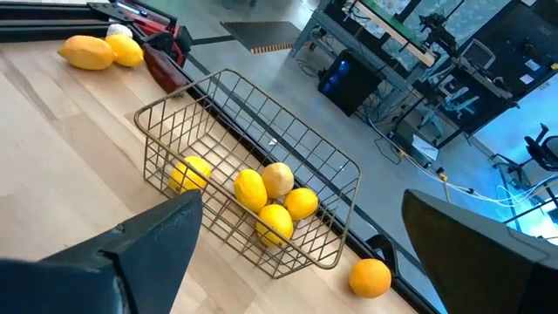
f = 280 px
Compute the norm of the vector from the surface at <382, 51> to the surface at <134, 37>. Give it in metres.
2.98 metres
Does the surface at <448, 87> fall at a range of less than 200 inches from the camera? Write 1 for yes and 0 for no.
1
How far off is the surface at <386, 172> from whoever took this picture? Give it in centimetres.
The surface at <386, 172> sits about 258 centimetres away.
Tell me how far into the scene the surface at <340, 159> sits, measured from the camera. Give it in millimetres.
Estimated at 2315 millimetres.
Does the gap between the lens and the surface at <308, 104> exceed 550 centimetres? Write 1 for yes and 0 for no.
0
